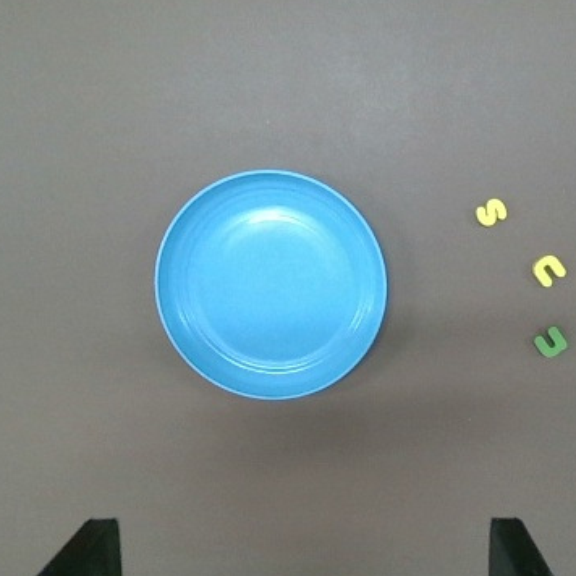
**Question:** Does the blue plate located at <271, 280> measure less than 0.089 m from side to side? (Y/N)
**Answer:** N

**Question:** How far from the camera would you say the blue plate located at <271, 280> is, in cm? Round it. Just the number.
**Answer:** 55

